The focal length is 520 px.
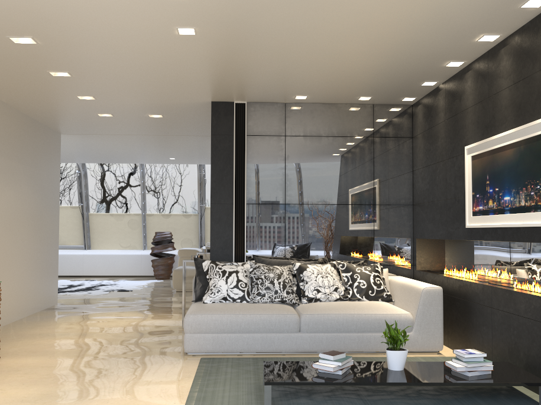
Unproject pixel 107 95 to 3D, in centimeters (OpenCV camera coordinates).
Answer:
(-201, -131, 643)

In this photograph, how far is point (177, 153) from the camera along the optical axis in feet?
36.7

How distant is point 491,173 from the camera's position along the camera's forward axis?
475cm

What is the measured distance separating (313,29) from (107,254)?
11038 mm

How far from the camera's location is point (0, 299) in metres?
4.89

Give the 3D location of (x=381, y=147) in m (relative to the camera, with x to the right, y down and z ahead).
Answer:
(1.44, -0.71, 6.82)

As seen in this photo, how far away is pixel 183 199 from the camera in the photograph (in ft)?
46.9

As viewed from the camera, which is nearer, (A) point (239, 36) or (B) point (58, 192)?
(A) point (239, 36)

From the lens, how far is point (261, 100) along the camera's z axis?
6640 mm

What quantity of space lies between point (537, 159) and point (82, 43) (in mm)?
3909

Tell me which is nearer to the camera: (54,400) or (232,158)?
(54,400)

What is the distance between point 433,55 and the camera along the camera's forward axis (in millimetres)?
4991

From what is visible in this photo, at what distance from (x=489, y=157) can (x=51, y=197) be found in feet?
21.9

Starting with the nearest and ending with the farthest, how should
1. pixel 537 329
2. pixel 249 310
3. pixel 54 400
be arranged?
1. pixel 54 400
2. pixel 537 329
3. pixel 249 310

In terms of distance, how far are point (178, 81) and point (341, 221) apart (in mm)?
2665

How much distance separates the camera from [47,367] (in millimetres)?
4673

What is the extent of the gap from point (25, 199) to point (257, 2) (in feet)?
16.9

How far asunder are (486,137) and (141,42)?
3.23m

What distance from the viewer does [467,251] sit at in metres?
6.05

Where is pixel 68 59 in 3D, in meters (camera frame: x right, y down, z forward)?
(-1.96, -1.39, 5.08)

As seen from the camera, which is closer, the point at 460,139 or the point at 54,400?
the point at 54,400

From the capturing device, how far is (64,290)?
419 inches

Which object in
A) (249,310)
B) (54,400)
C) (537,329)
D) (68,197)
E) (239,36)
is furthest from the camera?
(68,197)
